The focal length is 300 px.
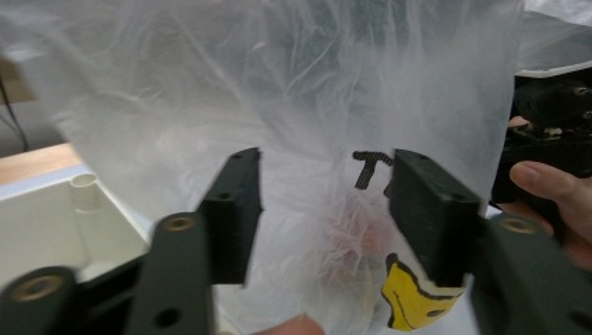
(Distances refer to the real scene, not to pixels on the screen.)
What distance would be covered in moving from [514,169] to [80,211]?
35.1 cm

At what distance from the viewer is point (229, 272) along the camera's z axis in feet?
0.275

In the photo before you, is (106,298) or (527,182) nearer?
(106,298)

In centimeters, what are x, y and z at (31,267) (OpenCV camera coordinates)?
(-20.1, 7.6, 22.9)

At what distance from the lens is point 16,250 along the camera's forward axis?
0.714 ft

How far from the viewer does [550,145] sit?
244 mm

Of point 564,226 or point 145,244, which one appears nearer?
point 145,244

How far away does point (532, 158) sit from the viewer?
25.1 centimetres

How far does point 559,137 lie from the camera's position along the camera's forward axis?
0.245 meters

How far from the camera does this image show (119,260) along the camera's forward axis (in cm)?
24.9

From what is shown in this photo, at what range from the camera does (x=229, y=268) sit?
0.274ft

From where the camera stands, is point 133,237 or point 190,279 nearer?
point 190,279

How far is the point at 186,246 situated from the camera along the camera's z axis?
0.210ft

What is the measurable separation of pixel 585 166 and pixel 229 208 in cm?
29.7

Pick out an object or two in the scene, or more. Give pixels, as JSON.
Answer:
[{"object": "bag", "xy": [314, 90]}]

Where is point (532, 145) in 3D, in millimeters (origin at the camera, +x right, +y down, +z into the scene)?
(196, -18, 249)

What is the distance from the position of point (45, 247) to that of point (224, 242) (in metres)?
0.234

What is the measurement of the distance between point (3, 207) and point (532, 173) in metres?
0.387
